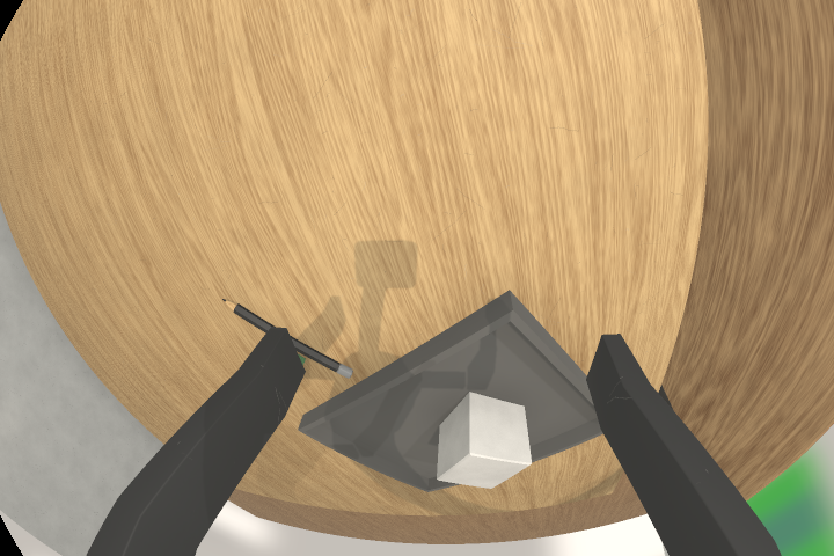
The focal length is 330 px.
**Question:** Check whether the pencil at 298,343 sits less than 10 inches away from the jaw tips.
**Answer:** yes

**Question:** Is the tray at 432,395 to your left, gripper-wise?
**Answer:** yes

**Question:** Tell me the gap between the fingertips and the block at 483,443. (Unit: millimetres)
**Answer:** Something like 171 millimetres.

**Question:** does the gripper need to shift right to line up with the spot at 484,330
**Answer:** yes

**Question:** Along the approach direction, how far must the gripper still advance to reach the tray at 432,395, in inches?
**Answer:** It's 4 inches.

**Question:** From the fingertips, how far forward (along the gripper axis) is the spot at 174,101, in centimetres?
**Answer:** 10 centimetres in the pointing direction.

